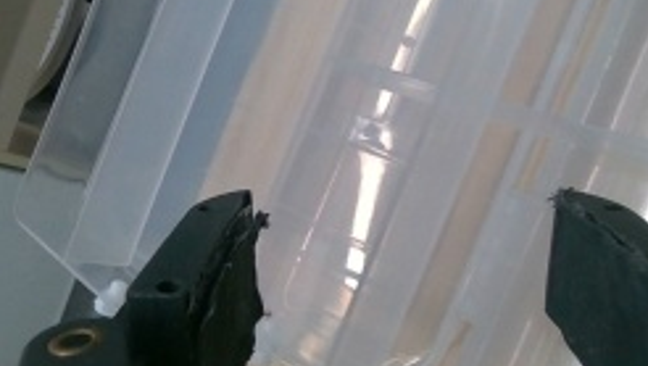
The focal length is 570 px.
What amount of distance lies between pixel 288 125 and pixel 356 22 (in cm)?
8.5

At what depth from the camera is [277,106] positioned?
1.370 ft

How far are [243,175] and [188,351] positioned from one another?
0.355 metres

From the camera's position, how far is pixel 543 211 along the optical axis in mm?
293

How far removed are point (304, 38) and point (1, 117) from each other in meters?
1.030

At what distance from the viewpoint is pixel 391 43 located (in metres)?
0.371

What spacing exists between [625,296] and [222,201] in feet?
0.222

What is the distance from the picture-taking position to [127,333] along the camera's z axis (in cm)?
7.2

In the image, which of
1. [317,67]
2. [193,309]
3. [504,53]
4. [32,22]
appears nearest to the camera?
[193,309]

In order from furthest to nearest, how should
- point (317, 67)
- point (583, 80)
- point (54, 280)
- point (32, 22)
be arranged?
point (54, 280)
point (32, 22)
point (317, 67)
point (583, 80)

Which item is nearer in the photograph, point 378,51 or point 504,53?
point 504,53

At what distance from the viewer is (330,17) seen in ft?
1.326

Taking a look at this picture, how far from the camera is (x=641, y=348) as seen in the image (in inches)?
2.96

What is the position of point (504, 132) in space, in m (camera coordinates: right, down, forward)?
(0.100, -0.028, 0.314)

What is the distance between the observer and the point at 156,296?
72mm

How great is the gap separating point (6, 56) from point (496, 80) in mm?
1157

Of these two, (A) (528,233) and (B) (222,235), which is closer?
(B) (222,235)

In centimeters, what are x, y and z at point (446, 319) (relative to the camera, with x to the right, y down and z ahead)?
(6.8, 7.6, 31.4)

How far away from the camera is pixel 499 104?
1.045 feet

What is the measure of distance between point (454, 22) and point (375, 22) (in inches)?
2.24

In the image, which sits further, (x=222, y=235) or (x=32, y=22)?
(x=32, y=22)

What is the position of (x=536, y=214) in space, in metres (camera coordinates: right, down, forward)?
(0.112, 0.017, 0.295)

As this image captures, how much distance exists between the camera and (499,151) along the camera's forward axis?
31.4 cm
